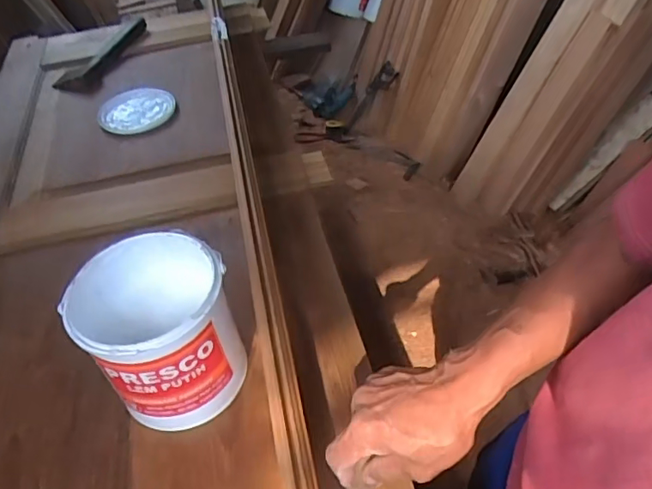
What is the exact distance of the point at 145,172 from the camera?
3.495ft

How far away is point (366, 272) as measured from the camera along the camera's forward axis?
69.09 inches

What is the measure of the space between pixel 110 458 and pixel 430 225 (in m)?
1.404

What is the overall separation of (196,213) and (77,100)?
493 millimetres

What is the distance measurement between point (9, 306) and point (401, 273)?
1107mm

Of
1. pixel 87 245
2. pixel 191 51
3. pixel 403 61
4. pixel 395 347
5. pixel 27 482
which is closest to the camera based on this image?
pixel 27 482

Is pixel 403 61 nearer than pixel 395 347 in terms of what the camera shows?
No

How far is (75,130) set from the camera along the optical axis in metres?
1.138

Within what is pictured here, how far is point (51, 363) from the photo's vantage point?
2.513ft

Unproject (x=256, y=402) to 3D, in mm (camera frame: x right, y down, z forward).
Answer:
(-92, 208, 710)

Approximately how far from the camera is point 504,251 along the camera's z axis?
5.652ft

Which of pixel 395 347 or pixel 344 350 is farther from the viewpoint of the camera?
pixel 395 347

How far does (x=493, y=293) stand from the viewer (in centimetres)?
167.3

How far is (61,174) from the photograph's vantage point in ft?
3.462

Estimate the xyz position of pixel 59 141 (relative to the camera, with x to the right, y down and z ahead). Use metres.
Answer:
(-0.555, -0.215, 1.123)

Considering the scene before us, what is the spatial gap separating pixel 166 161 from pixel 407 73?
1307mm

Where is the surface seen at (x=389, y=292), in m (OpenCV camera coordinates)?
(0.194, 0.149, 1.656)

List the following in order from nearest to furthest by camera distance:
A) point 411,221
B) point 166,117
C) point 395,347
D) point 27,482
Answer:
point 27,482
point 166,117
point 395,347
point 411,221

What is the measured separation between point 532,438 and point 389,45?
201.0 centimetres

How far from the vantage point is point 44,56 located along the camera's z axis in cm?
139.7

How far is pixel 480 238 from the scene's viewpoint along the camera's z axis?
1827 millimetres

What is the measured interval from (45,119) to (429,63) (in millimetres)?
1401

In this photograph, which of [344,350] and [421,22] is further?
[421,22]
